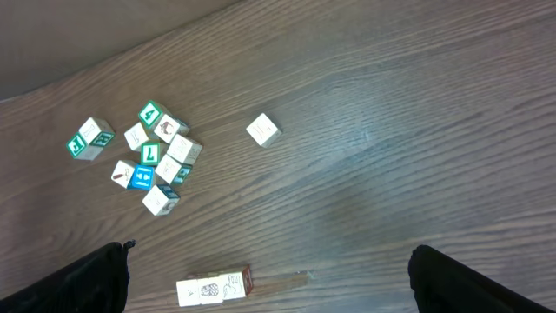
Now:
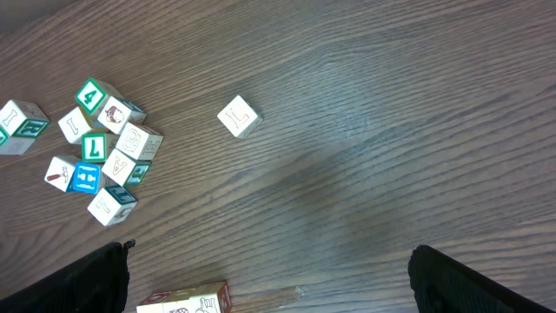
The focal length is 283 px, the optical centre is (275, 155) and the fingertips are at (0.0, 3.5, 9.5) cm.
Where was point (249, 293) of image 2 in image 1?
[268, 276]
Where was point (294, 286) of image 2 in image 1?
[305, 271]
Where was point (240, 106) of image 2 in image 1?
[264, 121]
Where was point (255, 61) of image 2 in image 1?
[277, 87]
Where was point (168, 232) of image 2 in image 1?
[203, 224]
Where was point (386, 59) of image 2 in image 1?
[381, 85]
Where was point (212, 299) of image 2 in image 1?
[237, 276]
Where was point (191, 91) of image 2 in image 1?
[226, 111]
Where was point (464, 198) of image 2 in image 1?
[448, 198]
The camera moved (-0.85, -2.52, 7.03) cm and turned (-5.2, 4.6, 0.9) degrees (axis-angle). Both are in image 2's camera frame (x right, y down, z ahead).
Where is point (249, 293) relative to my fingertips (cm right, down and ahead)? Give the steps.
Match in image 1: (268, 276)
Lens distortion: small
Corrected for the turn = (268, 276) rotated by (5.2, -4.6, -0.9) degrees = (247, 247)
Parallax in y = 247 − 293 = -46 px
Pixels from centre = 247 − 155 = 92 px
Depth = (focal length × move down − pixels from centre × move ahead) / parallax = (283 × (-2.52) − 92 × 7.03) / (-46) = (-713.16 − 646.76) / (-46) = -1359.92 / (-46) = 29.6 cm
Right of the camera ≈ -2.7 cm
Down from the camera ≈ 14.6 cm
From the fingertips = (right, down, depth) − fingertips = (-2.7, 14.6, 29.6) − (0.0, 3.5, 9.5) = (-2.7, 11.1, 20.1) cm
If I closed now, would that point be between the fingertips? no
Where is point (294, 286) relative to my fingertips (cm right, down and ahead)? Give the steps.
Match in image 1: (305, 271)
Lens distortion: small
Corrected for the turn = (305, 271) rotated by (5.2, -4.6, -0.9) degrees = (283, 241)
Parallax in y = 241 − 286 = -45 px
Pixels from centre = 241 − 155 = 86 px
Depth = (focal length × move down − pixels from centre × move ahead) / parallax = (283 × (-2.52) − 86 × 7.03) / (-45) = (-713.16 − 604.58) / (-45) = -1317.74 / (-45) = 29.3 cm
Right of the camera ≈ 1.9 cm
Down from the camera ≈ 13.7 cm
From the fingertips = (right, down, depth) − fingertips = (1.9, 13.7, 29.3) − (0.0, 3.5, 9.5) = (1.9, 10.2, 19.8) cm
If I closed now, would that point be between the fingertips? no
